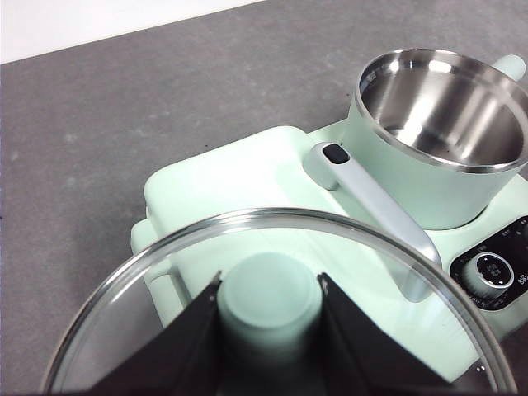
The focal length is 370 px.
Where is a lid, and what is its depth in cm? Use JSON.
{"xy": [440, 330], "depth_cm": 15.5}
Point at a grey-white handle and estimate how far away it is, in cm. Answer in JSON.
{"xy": [331, 175], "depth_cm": 30.2}
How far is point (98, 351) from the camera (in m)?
0.149
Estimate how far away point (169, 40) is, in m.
0.605
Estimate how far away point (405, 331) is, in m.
0.179
